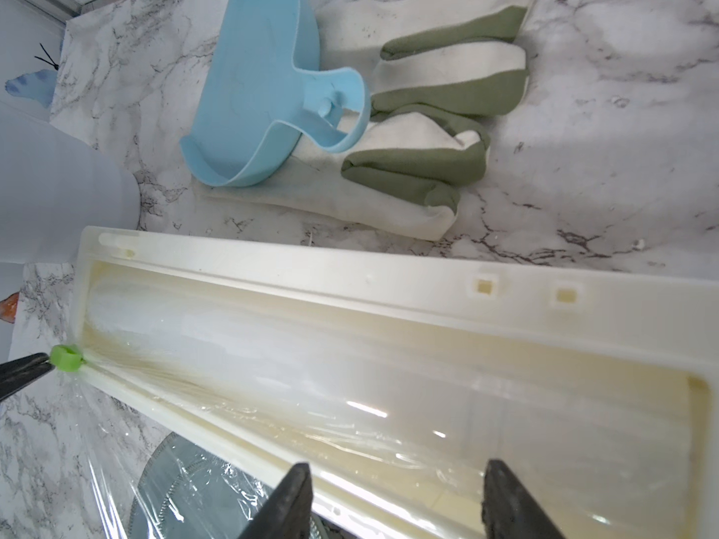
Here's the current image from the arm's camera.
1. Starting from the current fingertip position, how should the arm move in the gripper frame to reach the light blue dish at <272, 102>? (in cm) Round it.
Left: 9 cm, up: 10 cm, forward: 21 cm
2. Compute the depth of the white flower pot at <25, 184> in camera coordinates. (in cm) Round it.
25 cm
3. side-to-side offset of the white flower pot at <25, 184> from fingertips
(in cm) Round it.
Left: 28 cm
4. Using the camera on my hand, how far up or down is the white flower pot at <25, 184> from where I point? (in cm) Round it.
Up: 5 cm
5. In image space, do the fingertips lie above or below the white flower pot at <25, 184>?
Below
